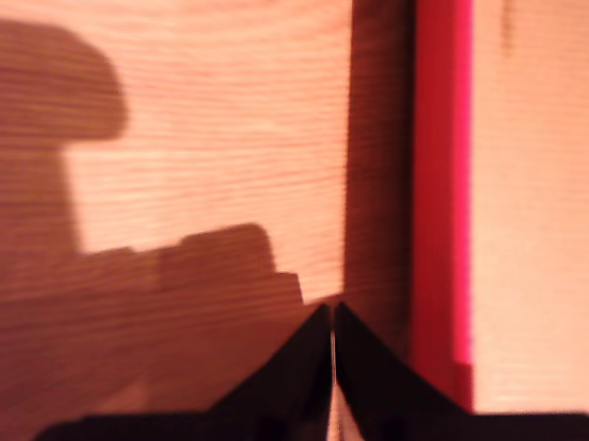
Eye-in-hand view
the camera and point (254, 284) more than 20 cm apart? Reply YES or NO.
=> NO
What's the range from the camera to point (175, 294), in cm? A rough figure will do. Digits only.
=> 14
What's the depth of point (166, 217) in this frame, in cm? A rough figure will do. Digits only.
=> 14
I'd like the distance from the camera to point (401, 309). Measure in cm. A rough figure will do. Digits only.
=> 19
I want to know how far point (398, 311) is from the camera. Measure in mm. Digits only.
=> 186
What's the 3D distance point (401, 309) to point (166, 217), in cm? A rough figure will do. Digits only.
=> 10
